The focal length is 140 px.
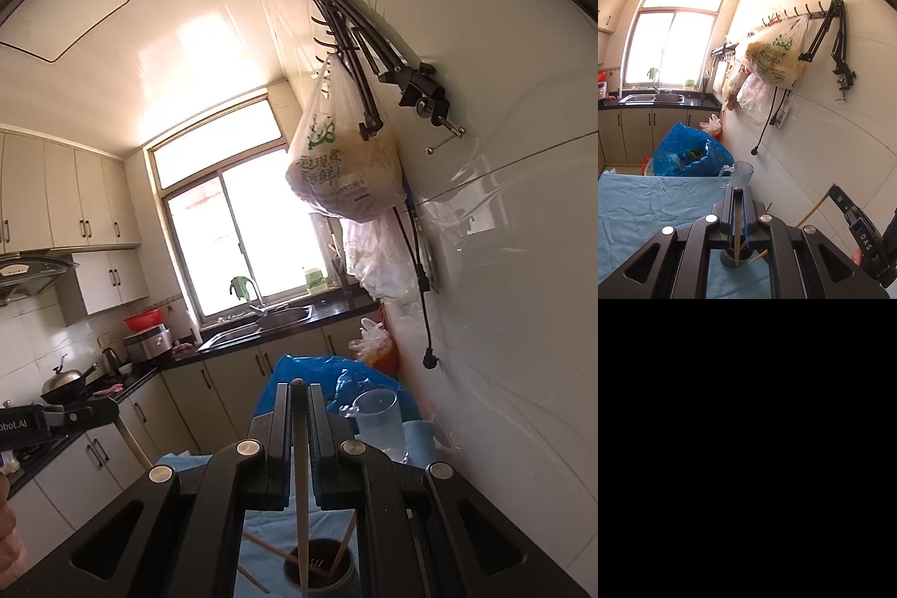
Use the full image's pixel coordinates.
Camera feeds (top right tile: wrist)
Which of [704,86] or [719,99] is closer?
[719,99]

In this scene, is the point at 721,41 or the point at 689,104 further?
the point at 721,41

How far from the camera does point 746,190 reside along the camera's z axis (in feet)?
0.368

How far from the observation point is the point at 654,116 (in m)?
1.154

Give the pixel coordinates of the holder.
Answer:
[728, 260]

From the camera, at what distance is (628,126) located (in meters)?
1.054

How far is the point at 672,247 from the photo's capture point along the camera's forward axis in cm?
5.3

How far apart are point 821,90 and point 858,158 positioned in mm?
261

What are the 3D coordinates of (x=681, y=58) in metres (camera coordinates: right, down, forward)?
(-0.849, -1.208, 1.432)

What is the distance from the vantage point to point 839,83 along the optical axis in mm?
331

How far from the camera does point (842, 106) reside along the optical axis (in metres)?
0.350

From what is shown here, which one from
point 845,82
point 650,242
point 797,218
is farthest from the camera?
point 797,218

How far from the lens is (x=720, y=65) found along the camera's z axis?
1.398 m

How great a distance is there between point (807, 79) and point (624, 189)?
84.1 centimetres

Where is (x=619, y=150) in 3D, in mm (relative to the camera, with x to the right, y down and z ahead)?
(-1451, -1, 1113)

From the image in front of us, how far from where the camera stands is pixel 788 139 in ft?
1.885

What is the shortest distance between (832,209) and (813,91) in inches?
16.21

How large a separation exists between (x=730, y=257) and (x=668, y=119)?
1.351 meters
